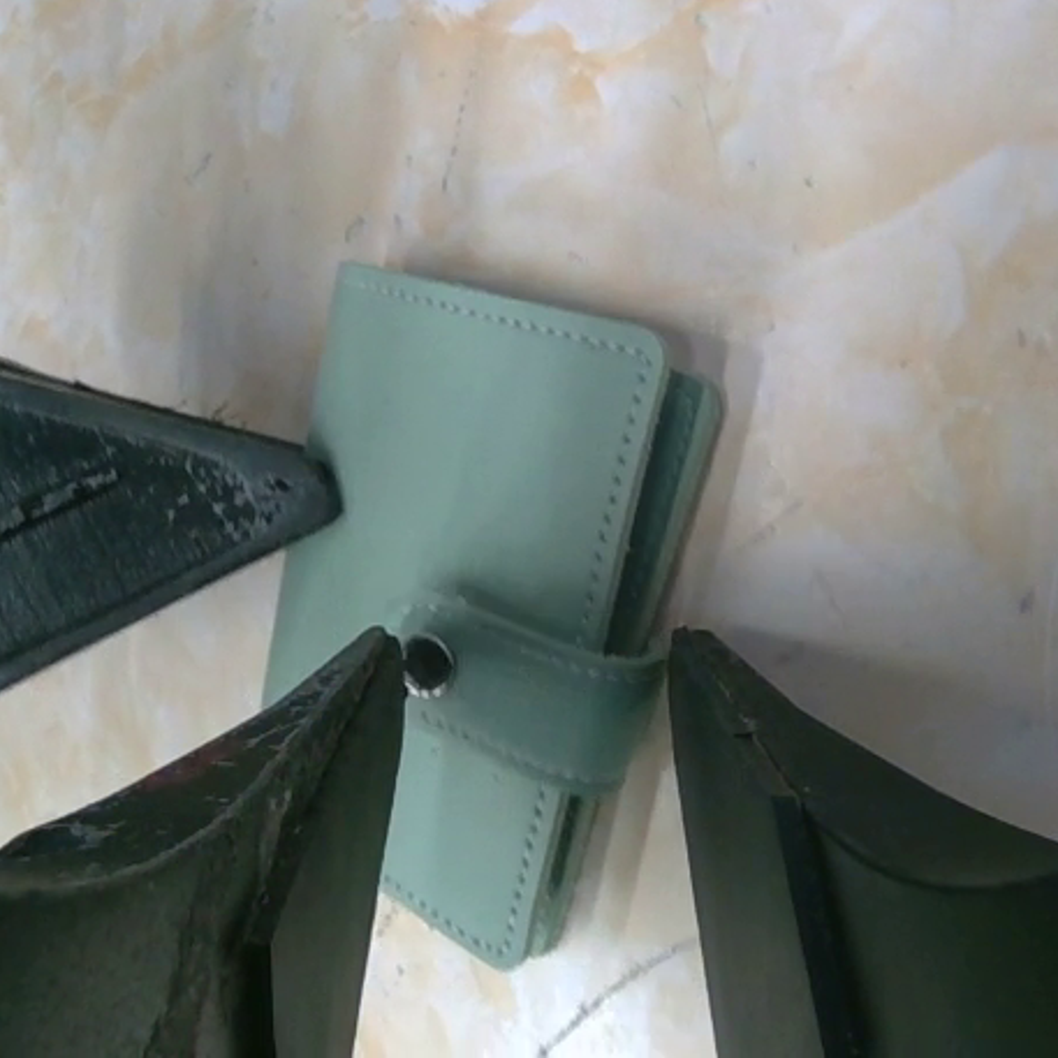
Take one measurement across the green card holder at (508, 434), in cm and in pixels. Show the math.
Physical size ≈ 10.2 cm
Edge pixels: (406, 903), (539, 306)
Size in pixels = √((539 - 406)² + (903 - 306)²) = 612 px
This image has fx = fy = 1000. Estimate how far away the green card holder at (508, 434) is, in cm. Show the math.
Depth = focal length × physical size / size in pixels = 1000 × 10.2 / 612 = 16.7 cm
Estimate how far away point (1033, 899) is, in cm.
4.2
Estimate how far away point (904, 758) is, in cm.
13.4
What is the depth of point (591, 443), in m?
0.15
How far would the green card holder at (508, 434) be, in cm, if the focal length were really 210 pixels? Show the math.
Depth = focal length × physical size / size in pixels = 210 × 10.2 / 612 = 3.5 cm
